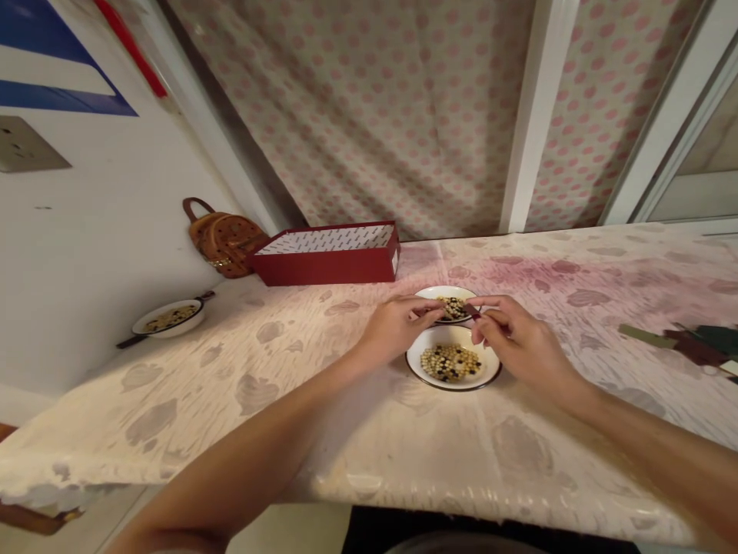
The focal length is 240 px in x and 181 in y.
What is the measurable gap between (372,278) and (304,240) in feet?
1.00

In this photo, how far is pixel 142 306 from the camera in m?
0.53

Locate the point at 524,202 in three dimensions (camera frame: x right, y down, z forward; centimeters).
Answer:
(42.2, -27.0, 61.2)

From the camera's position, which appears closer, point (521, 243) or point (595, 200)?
point (521, 243)

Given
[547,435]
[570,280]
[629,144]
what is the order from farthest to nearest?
[629,144], [570,280], [547,435]

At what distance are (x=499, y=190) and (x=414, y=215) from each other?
281 millimetres

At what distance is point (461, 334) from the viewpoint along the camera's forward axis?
0.33 meters

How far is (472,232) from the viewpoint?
85.0 cm

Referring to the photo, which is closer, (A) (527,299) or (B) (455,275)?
(A) (527,299)

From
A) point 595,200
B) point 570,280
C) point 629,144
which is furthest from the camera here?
point 595,200

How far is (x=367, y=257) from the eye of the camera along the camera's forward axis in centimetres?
52.1

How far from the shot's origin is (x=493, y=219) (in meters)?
0.78

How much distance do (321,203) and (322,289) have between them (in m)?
0.47

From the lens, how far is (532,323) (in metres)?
0.22

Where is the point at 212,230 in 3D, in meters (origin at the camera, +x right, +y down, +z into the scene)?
(-0.383, -0.151, 0.621)

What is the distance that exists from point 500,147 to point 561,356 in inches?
28.04

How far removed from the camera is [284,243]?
701 millimetres

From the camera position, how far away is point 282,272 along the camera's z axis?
22.58 inches

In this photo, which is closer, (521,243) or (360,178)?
(521,243)

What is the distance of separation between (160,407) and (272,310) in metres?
0.23

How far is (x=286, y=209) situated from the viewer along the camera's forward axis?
0.96m

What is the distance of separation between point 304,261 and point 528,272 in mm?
484

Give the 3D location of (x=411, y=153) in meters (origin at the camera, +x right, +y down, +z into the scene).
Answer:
(0.120, -0.459, 0.657)
